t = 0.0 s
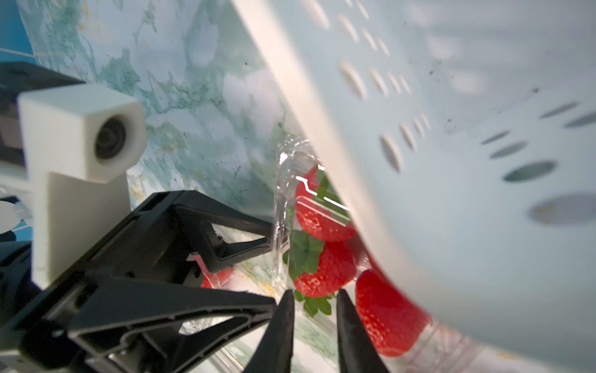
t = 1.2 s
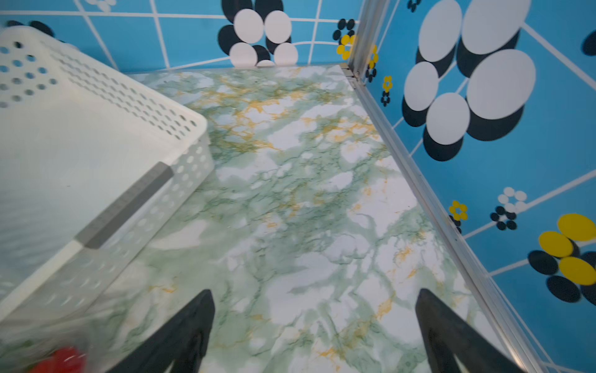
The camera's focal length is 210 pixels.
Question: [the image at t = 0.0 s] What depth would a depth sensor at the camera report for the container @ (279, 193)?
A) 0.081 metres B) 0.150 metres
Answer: B)

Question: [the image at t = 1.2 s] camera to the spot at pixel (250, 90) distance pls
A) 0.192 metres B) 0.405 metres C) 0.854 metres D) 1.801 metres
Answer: B)

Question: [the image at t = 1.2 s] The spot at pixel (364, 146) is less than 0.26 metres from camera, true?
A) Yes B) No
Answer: B)

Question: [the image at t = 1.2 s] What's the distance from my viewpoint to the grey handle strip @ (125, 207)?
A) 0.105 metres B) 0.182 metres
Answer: B)

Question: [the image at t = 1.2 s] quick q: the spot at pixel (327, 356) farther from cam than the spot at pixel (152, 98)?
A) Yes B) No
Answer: B)

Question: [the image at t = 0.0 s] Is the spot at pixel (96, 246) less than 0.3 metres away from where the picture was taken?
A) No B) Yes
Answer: B)

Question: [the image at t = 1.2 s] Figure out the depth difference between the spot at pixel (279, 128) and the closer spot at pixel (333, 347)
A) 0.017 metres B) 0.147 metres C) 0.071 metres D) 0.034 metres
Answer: B)

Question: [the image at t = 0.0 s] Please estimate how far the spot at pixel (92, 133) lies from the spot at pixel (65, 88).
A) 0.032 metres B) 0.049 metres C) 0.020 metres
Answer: C)

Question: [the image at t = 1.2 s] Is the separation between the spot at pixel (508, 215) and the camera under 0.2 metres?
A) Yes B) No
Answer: B)

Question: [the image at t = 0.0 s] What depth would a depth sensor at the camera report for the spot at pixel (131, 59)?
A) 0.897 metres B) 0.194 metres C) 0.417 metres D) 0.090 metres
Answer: B)

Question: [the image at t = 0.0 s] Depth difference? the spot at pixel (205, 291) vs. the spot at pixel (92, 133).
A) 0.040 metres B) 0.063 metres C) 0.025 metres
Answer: C)

